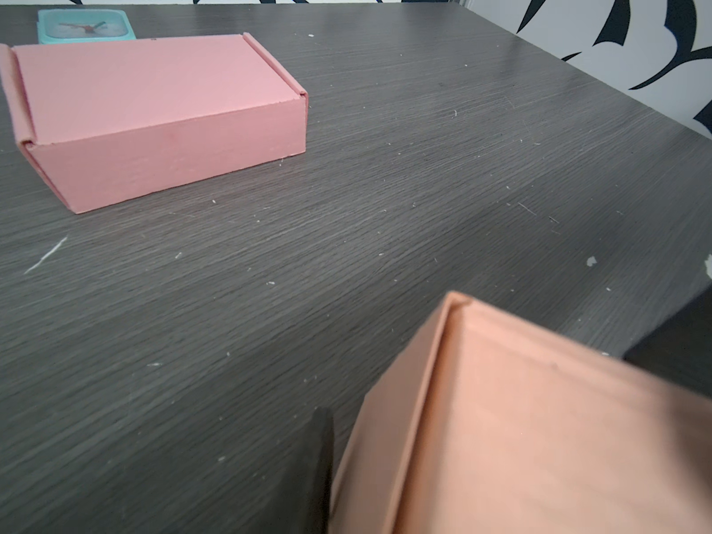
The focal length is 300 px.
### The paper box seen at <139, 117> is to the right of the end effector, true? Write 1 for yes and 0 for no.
0

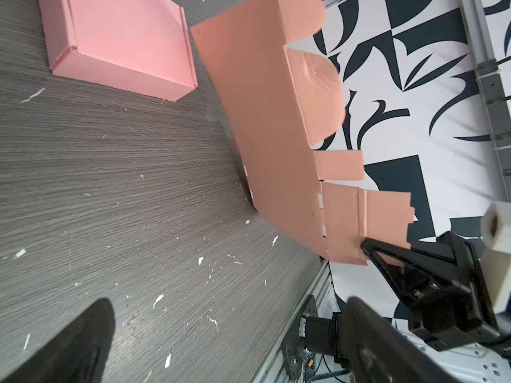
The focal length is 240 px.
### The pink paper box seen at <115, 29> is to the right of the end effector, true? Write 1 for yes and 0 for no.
0

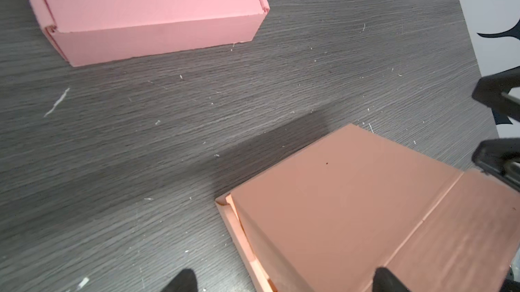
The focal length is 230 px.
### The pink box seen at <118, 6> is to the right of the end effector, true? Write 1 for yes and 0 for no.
0

